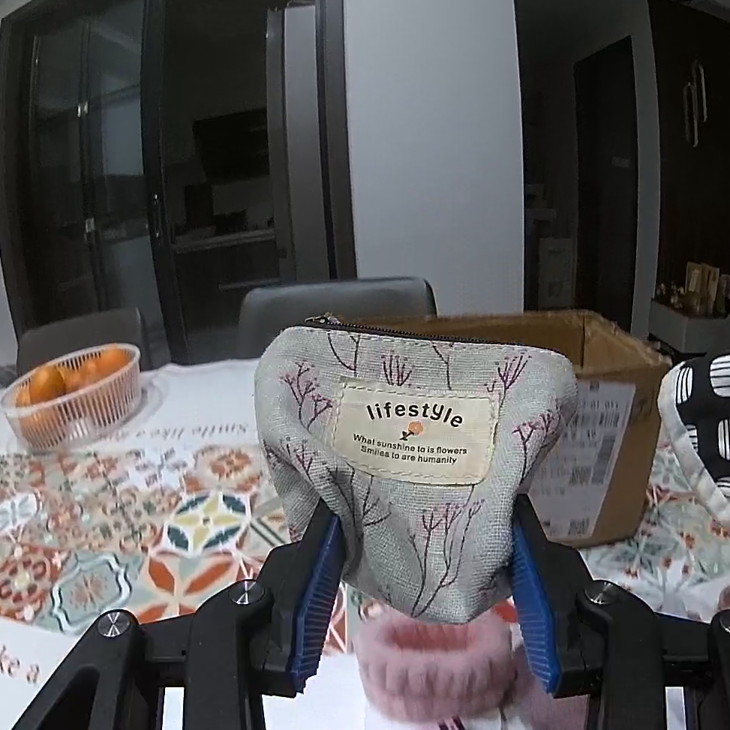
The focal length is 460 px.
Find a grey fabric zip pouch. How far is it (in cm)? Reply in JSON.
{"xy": [418, 440], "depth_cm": 12.2}
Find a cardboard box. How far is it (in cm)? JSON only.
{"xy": [588, 490], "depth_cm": 30.1}
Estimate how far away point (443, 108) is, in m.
1.310
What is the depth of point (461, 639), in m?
0.217
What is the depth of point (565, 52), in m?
2.811
